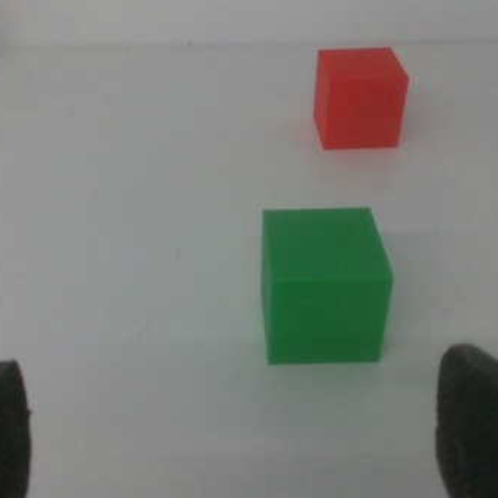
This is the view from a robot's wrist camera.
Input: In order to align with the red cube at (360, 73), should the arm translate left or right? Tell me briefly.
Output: The red cube at (360, 73) lies to the gripper's right.
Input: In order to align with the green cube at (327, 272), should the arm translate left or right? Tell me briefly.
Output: The green cube at (327, 272) lies to the gripper's right.
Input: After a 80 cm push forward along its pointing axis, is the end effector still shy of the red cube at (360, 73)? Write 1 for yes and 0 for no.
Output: 0
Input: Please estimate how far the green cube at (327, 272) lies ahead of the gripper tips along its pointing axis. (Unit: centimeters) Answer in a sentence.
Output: Counting only the direction the gripper points, the green cube at (327, 272) is ahead of the jaw tips by 14.1 cm.
